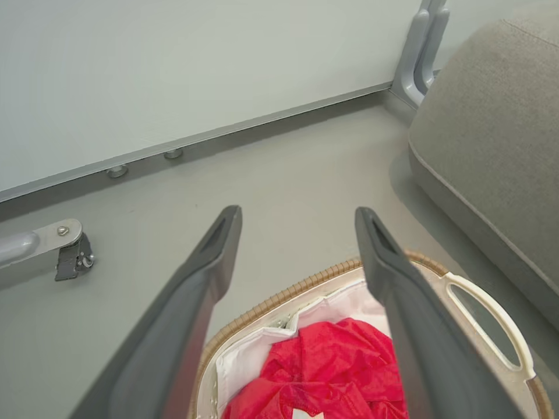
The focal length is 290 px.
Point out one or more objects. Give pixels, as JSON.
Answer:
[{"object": "basket", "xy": [488, 315]}]

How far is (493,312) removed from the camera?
261 mm

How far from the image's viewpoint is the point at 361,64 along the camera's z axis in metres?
0.593

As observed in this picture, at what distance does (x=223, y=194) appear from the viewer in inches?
21.59

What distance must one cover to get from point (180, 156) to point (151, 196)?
11.2 centimetres

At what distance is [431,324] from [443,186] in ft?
1.446

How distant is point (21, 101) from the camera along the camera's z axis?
366 millimetres

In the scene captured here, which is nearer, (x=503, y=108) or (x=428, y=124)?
(x=503, y=108)

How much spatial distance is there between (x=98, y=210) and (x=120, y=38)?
0.981 ft

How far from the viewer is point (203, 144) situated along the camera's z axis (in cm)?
62.8

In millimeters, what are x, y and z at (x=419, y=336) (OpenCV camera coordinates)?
(32, 29, 63)

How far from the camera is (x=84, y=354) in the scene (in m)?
0.387

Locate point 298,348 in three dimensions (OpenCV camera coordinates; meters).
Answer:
(0.022, 0.152, 0.312)

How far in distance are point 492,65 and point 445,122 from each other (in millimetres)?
89

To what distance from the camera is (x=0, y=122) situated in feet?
1.217

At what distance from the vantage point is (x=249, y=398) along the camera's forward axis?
10.71 inches

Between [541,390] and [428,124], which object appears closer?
[541,390]

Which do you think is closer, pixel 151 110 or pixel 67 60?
pixel 67 60
